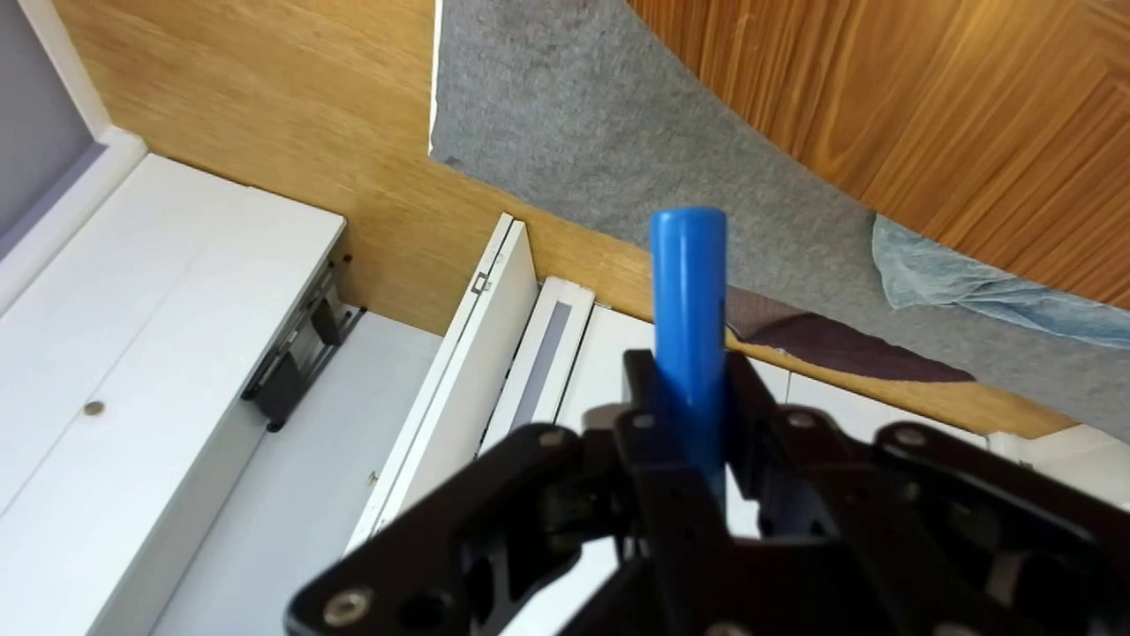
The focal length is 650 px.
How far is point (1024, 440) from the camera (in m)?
2.650
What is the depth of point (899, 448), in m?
0.118
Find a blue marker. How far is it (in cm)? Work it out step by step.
Pixel: (689, 228)
Opposite edges: (656, 357), (724, 357)
Apparent size = 724 - 656 = 68 px
True size ≈ 1.6 cm
Distance = focal length · true size / apparent size = 650 · 1.6 / 68 = 15.3 cm
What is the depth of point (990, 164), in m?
0.352
